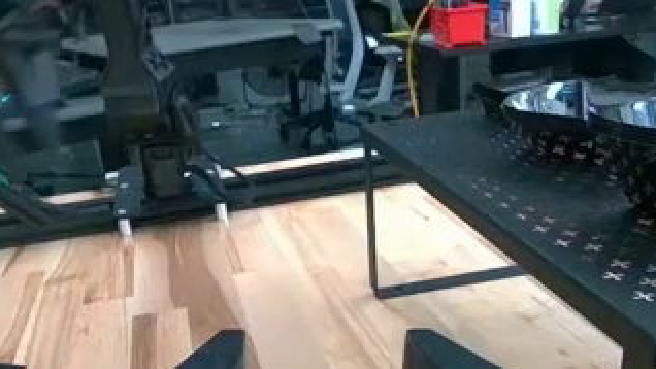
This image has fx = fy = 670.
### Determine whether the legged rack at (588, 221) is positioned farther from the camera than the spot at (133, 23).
Nope.

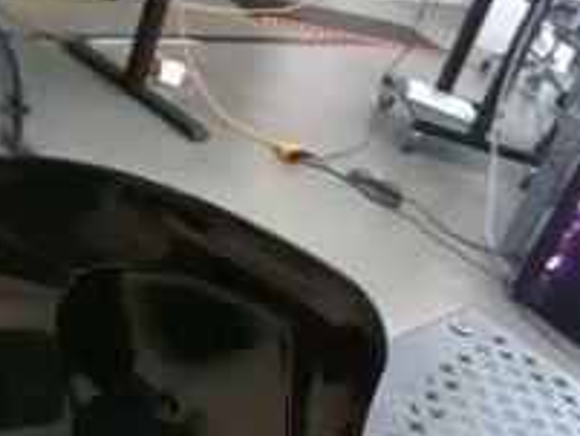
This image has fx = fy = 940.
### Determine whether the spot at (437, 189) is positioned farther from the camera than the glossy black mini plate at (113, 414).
Yep.

